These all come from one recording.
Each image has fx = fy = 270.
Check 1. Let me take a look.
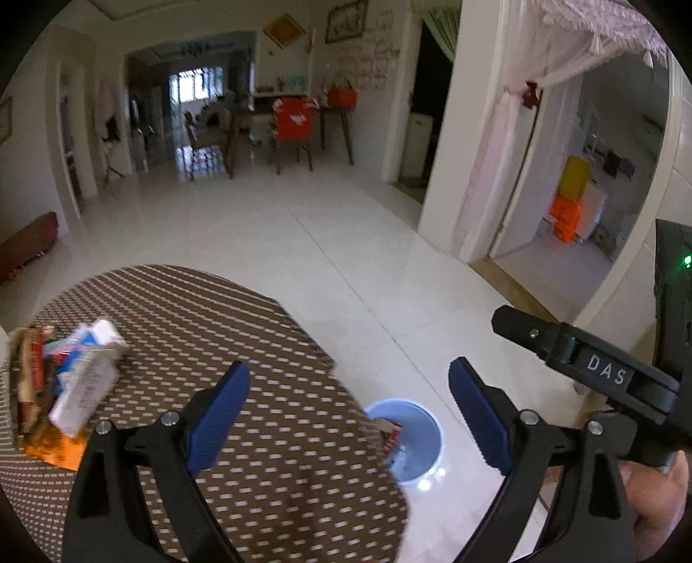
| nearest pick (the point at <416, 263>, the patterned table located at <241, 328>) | patterned table located at <241, 328> |
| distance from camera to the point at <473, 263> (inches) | 63 |
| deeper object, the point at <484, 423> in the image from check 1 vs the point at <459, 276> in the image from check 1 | point at <459, 276> in the image from check 1 |
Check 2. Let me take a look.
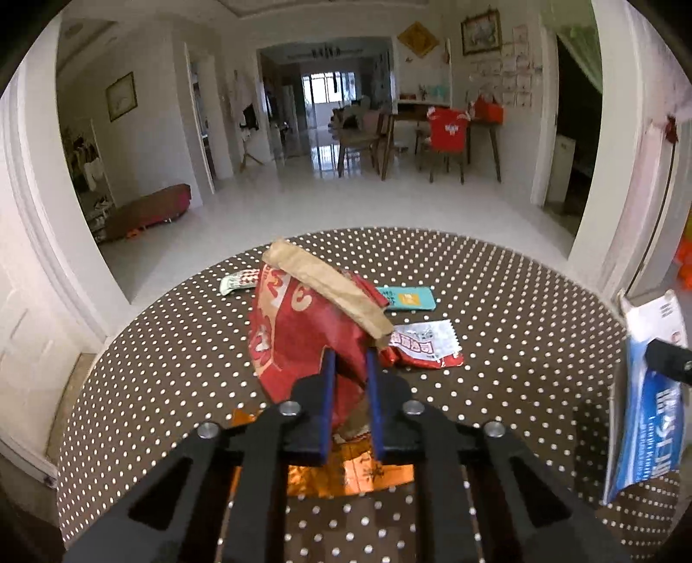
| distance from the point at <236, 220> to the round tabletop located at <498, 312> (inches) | 89 |
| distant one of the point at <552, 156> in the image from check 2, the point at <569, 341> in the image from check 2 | point at <552, 156> in the image from check 2 |
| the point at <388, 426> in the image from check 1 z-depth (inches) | 28 |
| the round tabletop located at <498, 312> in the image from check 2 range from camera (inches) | 8 |
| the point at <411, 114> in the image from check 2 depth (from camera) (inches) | 87 |
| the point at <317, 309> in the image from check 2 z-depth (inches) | 5 |
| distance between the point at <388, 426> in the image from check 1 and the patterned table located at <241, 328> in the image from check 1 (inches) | 25 |
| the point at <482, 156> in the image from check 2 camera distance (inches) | 107 |
